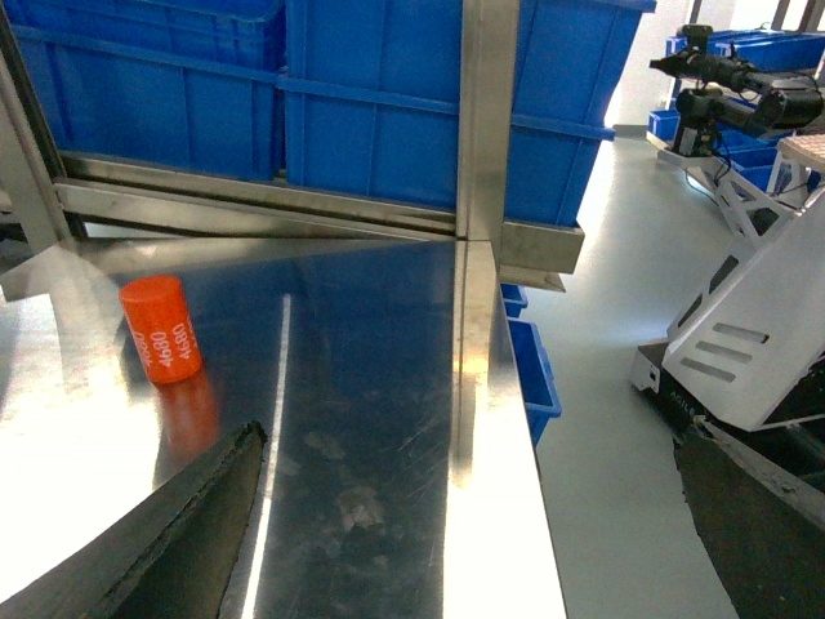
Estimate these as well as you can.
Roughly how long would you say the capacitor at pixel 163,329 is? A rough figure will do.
94 mm.
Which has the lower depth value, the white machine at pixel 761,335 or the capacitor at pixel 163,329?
The capacitor.
